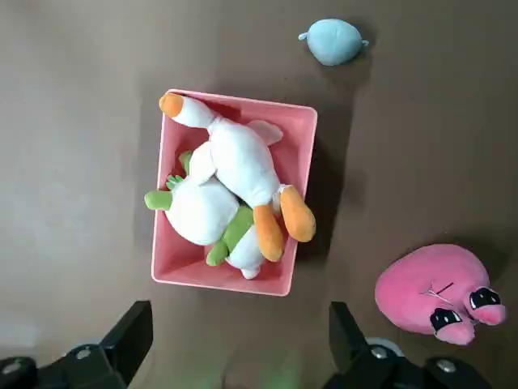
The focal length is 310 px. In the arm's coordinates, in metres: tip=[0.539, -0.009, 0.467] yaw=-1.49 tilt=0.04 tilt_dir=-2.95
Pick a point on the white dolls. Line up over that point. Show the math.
White dolls: at (235, 158)
Going straight down, the gripper lands at: (254, 195)
Offset right in the picture ≈ -0.028 m
Offset up in the picture ≈ 0.060 m
Picture right, in the arm's axes = (cos(yaw), sin(yaw)) = (cos(-1.49), sin(-1.49)) = (0.081, -0.997)
Picture up, in the arm's axes = (-sin(yaw), cos(yaw)) = (0.997, 0.081)
Move = offset right × picture right + offset up × picture up = -0.028 × (0.081, -0.997) + 0.060 × (0.997, 0.081) = (0.058, 0.033) m
New position = tip + move = (0.539, -0.009) + (0.058, 0.033) = (0.597, 0.024) m
Length of the move = √(0.058² + 0.033²) = 0.067 m
Lined up before moving (within 0.02 m)? 0.067 ≥ 0.02, so no
